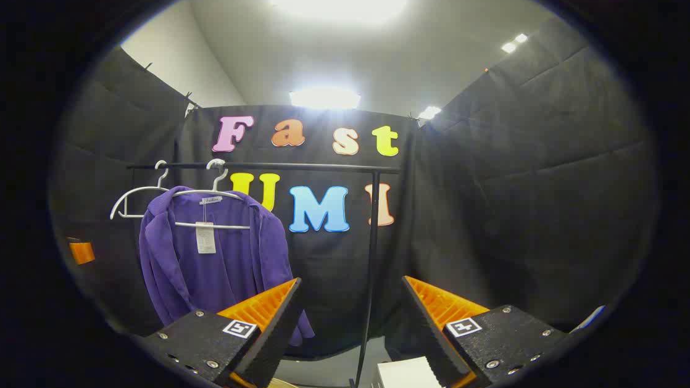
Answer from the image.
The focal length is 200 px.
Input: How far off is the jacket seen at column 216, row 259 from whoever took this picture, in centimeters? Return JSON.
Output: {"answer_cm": 41.0}
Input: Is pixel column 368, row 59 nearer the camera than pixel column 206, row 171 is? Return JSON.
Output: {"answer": false}
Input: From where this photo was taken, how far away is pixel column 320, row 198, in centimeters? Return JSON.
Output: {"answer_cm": 120.4}
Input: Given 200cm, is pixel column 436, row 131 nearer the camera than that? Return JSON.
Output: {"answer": true}
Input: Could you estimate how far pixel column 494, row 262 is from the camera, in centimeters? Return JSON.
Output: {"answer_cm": 59.4}
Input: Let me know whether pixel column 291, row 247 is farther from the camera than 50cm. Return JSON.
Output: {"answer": true}
